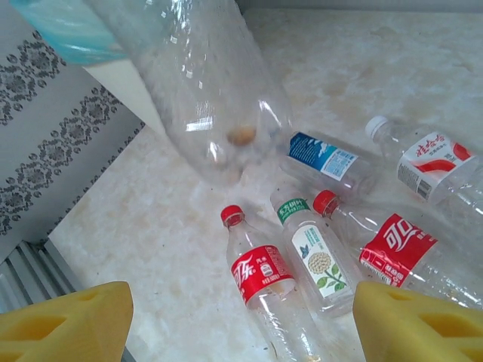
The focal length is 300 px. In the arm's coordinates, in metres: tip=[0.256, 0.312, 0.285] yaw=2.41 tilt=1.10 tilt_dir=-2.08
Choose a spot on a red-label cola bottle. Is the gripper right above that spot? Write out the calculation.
Red-label cola bottle: pixel (260, 275)
Going straight down, the gripper lands at: (347, 357)
Error right in the image ≈ -0.067 m
Error up in the image ≈ 0.075 m
Image right, in the arm's axes = (cos(yaw), sin(yaw)) = (cos(2.41), sin(2.41)) = (-0.744, 0.668)
Image up, in the arm's axes = (-sin(yaw), cos(yaw)) = (-0.668, -0.744)
Move = error right × image right + error up × image up = -0.067 × (-0.744, 0.668) + 0.075 × (-0.668, -0.744) = (0.000, -0.101) m
New position = tip + move = (0.256, 0.312) + (0.000, -0.101) = (0.256, 0.211) m
Distance to move = √(0.000² + (-0.101)²) = 0.101 m
Lined up (within 0.02 m)? 0.101 ≥ 0.02, so no
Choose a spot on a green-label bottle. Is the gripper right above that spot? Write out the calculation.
Green-label bottle: pixel (313, 256)
Going straight down, the gripper lands at: (347, 357)
Error right in the image ≈ -0.011 m
Error up in the image ≈ 0.088 m
Image right, in the arm's axes = (cos(yaw), sin(yaw)) = (cos(2.41), sin(2.41)) = (-0.744, 0.668)
Image up, in the arm's axes = (-sin(yaw), cos(yaw)) = (-0.668, -0.744)
Move = error right × image right + error up × image up = -0.011 × (-0.744, 0.668) + 0.088 × (-0.668, -0.744) = (-0.051, -0.073) m
New position = tip + move = (0.256, 0.312) + (-0.051, -0.073) = (0.205, 0.239) m
Distance to move = √((-0.051)² + (-0.073)²) = 0.089 m
Lined up (within 0.02 m)? 0.089 ≥ 0.02, so no
